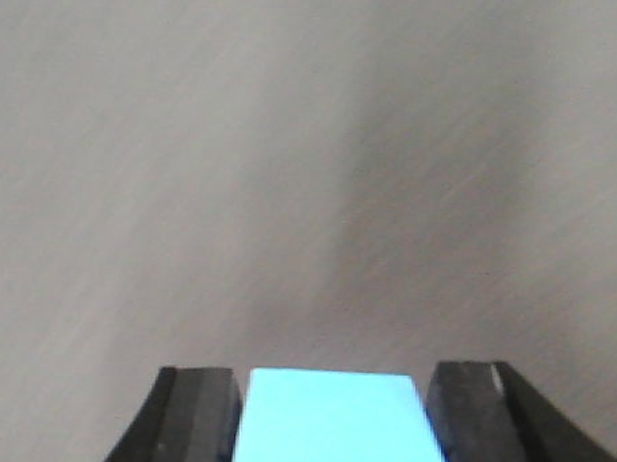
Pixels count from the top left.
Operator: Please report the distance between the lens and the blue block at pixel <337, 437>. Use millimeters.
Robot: 92
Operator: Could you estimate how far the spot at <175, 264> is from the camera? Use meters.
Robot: 0.202
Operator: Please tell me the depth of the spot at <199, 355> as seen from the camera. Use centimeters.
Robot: 19.7
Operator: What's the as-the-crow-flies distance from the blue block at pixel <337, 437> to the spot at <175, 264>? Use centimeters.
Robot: 11.9
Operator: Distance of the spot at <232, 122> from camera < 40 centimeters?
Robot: Yes
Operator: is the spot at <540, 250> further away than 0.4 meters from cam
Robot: No
